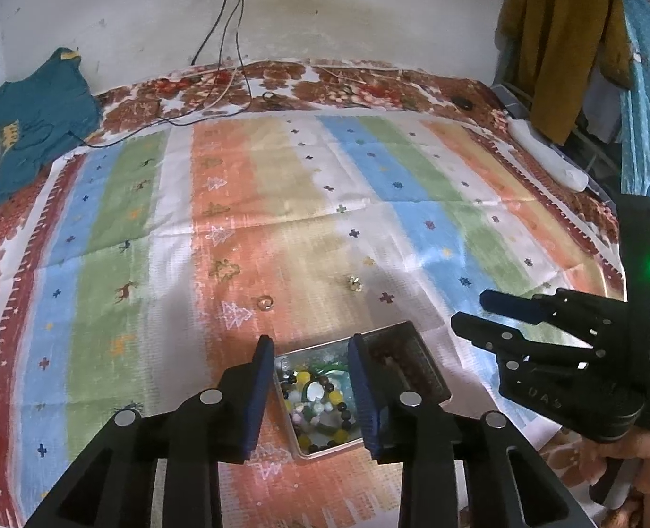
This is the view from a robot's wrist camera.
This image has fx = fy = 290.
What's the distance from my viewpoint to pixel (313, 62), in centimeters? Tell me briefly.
Looking through the camera, pixel (313, 62) is about 86.0 centimeters away.
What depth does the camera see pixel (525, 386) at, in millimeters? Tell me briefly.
The range from the camera to pixel (525, 386) is 103 millimeters.
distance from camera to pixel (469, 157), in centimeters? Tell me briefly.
Along the camera's viewing axis, pixel (469, 157) is 69.8 centimeters out.
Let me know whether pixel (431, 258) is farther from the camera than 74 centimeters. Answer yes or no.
no
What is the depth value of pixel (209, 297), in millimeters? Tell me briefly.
The estimated depth of pixel (209, 297) from the camera is 324 millimeters.
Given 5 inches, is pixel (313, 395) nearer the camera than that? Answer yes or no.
no
